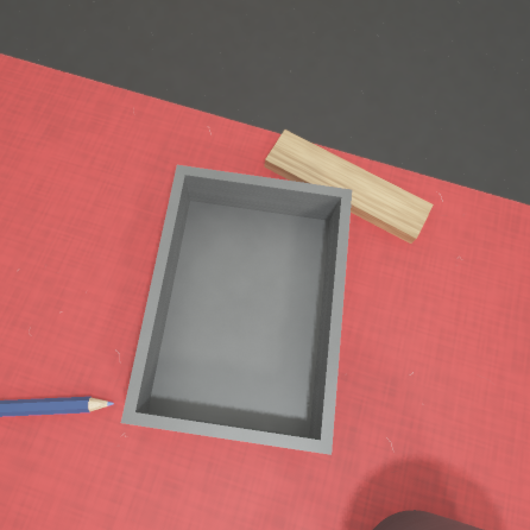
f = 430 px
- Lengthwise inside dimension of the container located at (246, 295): 15.5 centimetres
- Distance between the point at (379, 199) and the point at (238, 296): 13.2 centimetres
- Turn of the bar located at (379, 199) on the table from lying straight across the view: 29°
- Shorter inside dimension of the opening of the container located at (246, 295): 10.7 centimetres
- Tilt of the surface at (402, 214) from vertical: 90°
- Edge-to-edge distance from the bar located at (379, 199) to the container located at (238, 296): 1.0 centimetres
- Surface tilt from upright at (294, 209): 1°
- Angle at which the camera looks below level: 70°
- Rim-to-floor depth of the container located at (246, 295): 3.7 centimetres
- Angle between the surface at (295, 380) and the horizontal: 0°
